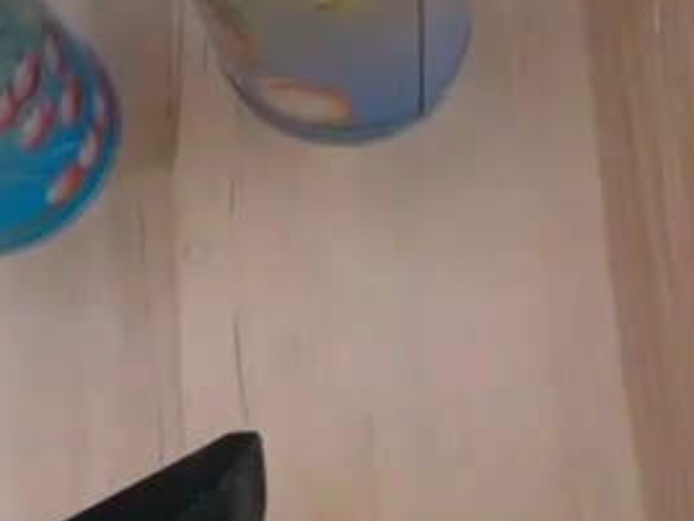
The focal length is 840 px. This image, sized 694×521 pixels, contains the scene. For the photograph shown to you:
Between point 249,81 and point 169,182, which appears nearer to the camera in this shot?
point 249,81

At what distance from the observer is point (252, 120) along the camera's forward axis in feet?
0.747

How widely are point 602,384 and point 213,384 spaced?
9.8 centimetres

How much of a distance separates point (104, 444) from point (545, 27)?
15.7 cm

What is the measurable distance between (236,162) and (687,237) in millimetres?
120

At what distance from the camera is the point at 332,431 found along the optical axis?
0.209 m

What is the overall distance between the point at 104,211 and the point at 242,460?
141 millimetres

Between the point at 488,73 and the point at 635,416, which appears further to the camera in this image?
the point at 488,73

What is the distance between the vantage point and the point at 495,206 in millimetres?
218

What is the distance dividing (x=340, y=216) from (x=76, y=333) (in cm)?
7.2

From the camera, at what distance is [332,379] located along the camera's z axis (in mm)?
211

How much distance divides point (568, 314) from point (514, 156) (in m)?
0.044

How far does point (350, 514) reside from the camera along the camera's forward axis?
20.4 cm

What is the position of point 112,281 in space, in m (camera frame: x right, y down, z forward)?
(-0.058, 0.006, 0.221)

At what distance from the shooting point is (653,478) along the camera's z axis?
19.9cm

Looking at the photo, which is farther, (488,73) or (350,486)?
(488,73)

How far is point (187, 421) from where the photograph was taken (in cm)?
21.2

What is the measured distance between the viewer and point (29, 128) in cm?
18.8

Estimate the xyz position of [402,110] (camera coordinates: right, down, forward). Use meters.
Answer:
(0.015, -0.037, 0.212)

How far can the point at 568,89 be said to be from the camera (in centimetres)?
22.3

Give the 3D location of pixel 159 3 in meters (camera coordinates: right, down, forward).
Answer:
(-0.048, -0.068, 0.237)
